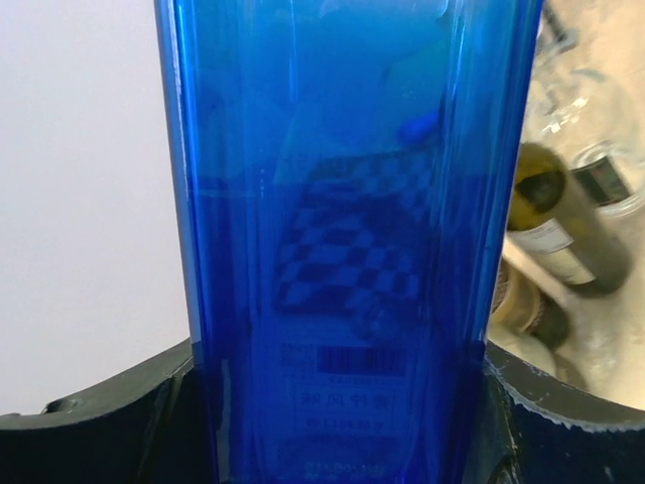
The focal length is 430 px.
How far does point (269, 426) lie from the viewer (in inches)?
3.62

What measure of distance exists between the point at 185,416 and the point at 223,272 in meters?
0.033

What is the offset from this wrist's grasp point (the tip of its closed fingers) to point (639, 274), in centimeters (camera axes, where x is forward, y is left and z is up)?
(25.4, -31.1, -0.7)

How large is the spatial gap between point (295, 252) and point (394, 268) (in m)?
0.018

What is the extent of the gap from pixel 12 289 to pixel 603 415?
66.2 cm

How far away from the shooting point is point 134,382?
8.8cm

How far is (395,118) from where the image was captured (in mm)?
70

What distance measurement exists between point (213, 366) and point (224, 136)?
0.149 ft

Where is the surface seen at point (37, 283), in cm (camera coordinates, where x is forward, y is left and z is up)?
(57.0, 35.1, -5.2)

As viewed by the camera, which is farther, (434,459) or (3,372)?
(3,372)

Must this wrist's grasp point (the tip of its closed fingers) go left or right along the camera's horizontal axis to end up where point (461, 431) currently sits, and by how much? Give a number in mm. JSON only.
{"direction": "right", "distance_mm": 25}

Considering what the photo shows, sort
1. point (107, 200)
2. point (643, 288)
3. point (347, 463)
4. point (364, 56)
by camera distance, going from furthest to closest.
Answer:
point (107, 200)
point (643, 288)
point (347, 463)
point (364, 56)

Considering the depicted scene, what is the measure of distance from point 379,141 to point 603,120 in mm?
555

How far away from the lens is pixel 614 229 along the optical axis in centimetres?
43.8

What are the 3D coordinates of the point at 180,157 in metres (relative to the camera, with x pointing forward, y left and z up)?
(0.076, 0.024, 0.014)

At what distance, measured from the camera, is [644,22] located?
0.508m

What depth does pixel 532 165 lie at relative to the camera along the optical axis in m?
0.305

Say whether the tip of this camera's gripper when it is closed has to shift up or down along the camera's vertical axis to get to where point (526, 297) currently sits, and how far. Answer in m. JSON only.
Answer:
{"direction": "down", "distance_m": 0.024}

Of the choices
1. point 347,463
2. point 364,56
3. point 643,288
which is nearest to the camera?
point 364,56

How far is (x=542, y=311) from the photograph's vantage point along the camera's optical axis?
0.388 m

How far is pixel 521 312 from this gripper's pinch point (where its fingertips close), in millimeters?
277

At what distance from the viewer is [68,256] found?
0.565m

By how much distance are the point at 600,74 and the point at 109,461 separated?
653mm

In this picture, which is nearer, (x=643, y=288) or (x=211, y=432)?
(x=211, y=432)

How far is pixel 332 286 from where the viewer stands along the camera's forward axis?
0.080 meters

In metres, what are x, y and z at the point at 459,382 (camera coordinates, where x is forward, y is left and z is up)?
(0.088, -0.029, -0.030)

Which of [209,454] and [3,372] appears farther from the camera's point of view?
[3,372]
